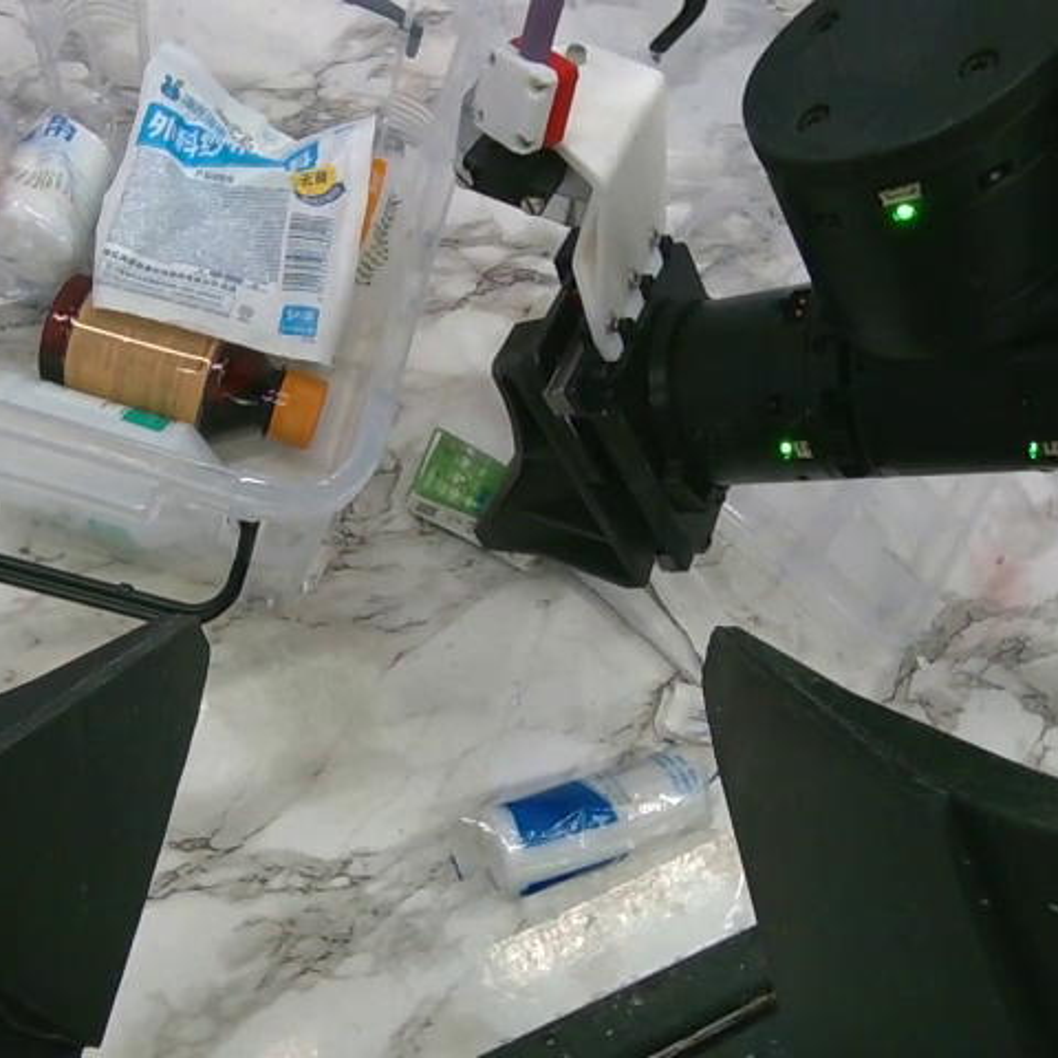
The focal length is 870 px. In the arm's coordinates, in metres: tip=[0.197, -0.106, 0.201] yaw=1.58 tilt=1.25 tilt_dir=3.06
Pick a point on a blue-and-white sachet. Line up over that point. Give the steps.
Blue-and-white sachet: pixel (223, 199)
Where the gripper would land: (325, 766)
Gap right in the image ~ -0.056 m
Gap up in the image ~ 0.196 m
Image right, in the arm's axes = (cos(yaw), sin(yaw)) = (cos(1.58), sin(1.58)) = (-0.009, 1.000)
Image up, in the arm's axes = (-sin(yaw), cos(yaw)) = (-1.000, -0.009)
Move = gap right * image right + gap up * image up = -0.056 * (-0.009, 1.000) + 0.196 * (-1.000, -0.009) = (-0.195, -0.058) m
New position = tip + move = (0.197, -0.106) + (-0.195, -0.058) = (0.002, -0.164) m
Length of the move = sqrt((-0.195)**2 + (-0.058)**2) = 0.203 m
Lined up to begin with (within 0.02 m)? 0.203 >= 0.02, so no
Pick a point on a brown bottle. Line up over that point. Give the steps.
Brown bottle: pixel (179, 375)
Where the gripper would land: (325, 766)
Gap right in the image ~ -0.065 m
Gap up in the image ~ 0.129 m
Image right, in the arm's axes = (cos(yaw), sin(yaw)) = (cos(1.58), sin(1.58)) = (-0.009, 1.000)
Image up, in the arm's axes = (-sin(yaw), cos(yaw)) = (-1.000, -0.009)
Move = gap right * image right + gap up * image up = -0.065 * (-0.009, 1.000) + 0.129 * (-1.000, -0.009) = (-0.128, -0.066) m
New position = tip + move = (0.197, -0.106) + (-0.128, -0.066) = (0.069, -0.172) m
Length of the move = sqrt((-0.128)**2 + (-0.066)**2) = 0.144 m
Lined up to begin with (within 0.02 m)? 0.144 >= 0.02, so no
